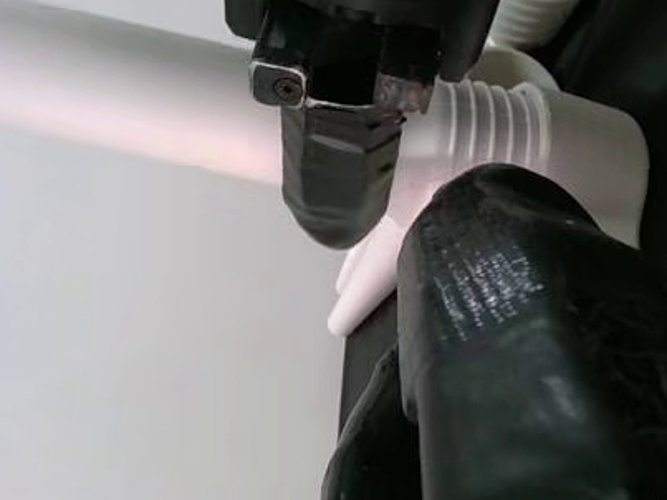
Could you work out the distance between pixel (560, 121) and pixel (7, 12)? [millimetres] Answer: 164 millimetres
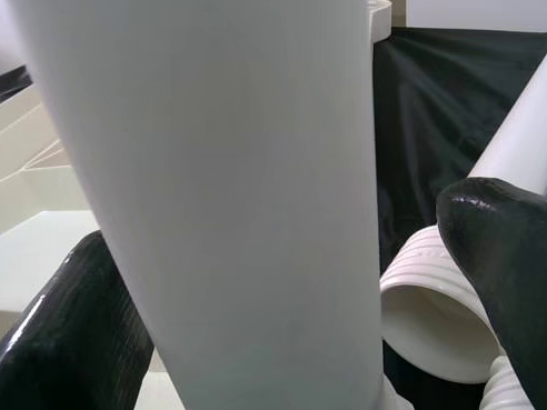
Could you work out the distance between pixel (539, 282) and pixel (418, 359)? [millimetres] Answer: 129 millimetres
